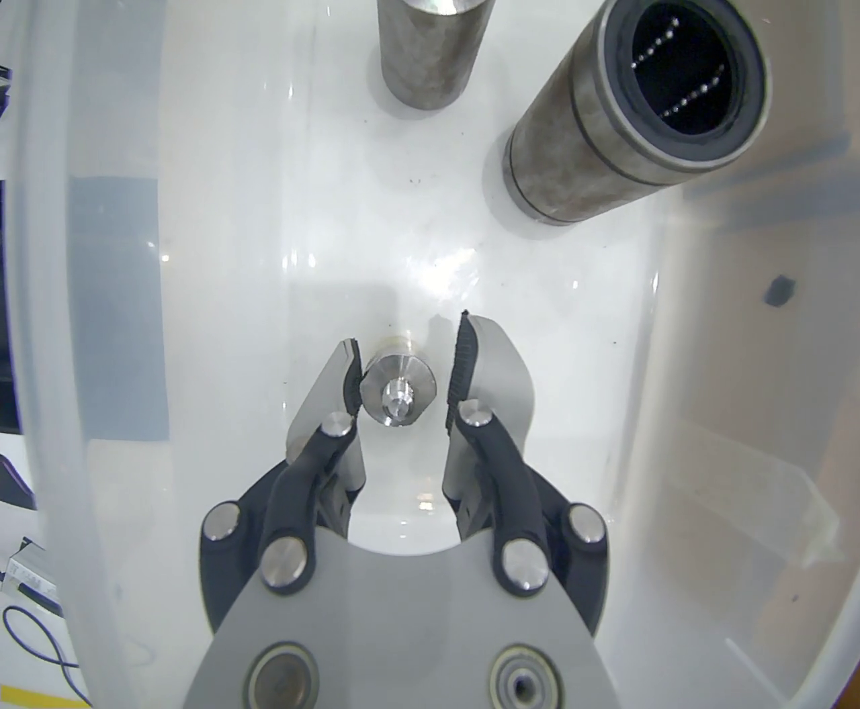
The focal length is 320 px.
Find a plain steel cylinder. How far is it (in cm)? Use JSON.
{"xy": [430, 50], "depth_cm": 9.9}
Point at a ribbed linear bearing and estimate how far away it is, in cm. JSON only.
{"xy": [630, 115], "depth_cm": 7.0}
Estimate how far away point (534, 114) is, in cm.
10.2
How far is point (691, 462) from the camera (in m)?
0.13
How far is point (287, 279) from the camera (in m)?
0.14
